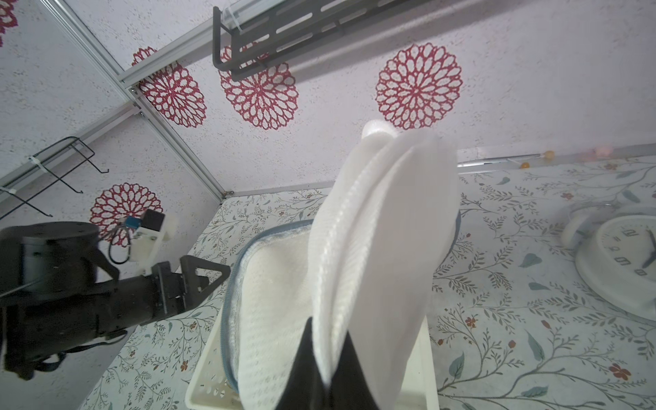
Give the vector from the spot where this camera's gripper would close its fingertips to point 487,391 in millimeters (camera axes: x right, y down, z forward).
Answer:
(198, 167, 185)

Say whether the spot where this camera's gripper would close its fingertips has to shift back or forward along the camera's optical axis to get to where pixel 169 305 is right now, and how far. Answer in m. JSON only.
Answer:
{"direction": "forward", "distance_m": 0.204}

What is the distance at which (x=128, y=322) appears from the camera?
0.907 ft

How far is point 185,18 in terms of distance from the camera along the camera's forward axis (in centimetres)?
49.5

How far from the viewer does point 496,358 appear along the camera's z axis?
29.6cm

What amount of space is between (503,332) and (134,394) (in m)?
0.68

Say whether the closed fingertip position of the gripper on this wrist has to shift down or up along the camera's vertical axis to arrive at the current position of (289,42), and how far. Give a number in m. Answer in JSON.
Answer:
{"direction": "up", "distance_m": 0.300}

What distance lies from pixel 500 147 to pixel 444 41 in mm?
258

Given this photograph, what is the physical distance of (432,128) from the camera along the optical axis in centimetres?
53.3

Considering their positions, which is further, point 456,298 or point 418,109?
point 418,109

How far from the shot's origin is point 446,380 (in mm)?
302

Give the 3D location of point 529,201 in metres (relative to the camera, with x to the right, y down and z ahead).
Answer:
(0.370, 0.002, 0.413)

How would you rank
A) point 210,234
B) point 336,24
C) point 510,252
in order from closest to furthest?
point 336,24 → point 510,252 → point 210,234

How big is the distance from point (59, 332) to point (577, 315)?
592 millimetres

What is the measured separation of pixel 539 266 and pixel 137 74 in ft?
3.12

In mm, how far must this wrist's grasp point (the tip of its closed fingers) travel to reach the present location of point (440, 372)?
311

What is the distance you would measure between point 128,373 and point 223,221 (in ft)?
1.30

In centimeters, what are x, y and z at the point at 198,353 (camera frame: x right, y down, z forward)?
(-26.0, 29.2, 46.9)

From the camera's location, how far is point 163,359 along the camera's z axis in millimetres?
491

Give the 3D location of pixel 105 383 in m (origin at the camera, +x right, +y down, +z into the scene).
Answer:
(-0.489, 0.378, 0.507)

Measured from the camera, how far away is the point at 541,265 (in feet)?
1.12

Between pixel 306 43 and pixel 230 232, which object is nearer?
pixel 306 43

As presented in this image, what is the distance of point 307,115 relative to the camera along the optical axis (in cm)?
59.0

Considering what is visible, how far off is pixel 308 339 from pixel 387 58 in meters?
0.51

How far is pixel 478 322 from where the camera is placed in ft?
1.08

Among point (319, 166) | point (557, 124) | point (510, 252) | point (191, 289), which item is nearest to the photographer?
point (191, 289)

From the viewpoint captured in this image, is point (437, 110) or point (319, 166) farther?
point (319, 166)
